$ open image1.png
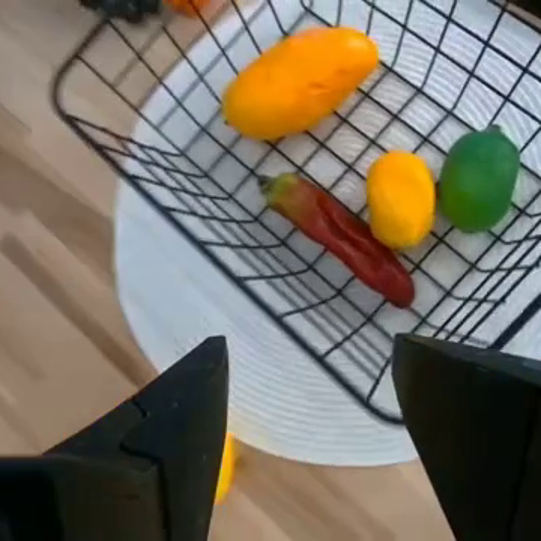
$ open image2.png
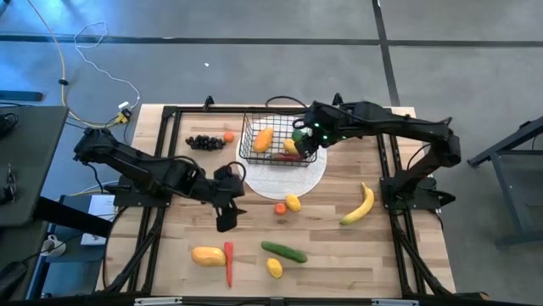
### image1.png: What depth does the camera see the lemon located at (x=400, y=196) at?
315mm

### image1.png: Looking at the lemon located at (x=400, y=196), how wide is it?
43mm

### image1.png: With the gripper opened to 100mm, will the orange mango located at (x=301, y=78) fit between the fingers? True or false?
true

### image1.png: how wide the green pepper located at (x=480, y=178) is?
46mm

